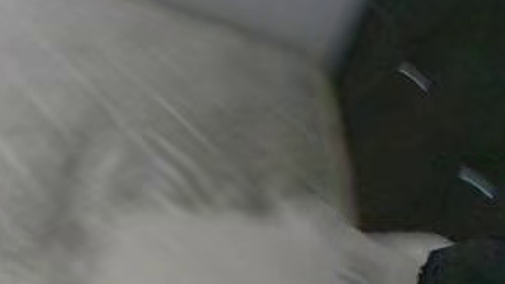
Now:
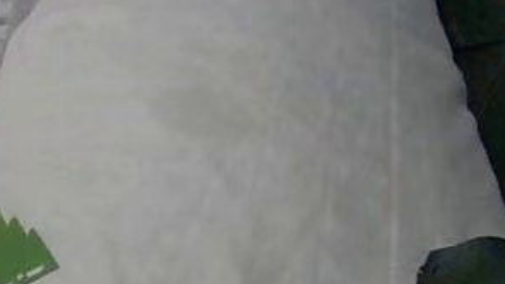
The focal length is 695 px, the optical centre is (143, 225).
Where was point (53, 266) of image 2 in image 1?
out of view
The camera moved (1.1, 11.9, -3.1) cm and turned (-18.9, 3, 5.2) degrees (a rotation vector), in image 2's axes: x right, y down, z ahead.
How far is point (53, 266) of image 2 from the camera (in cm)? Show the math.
Same point in image 1: out of view, so can't triangulate
Depth by eye ~ 30.2 cm
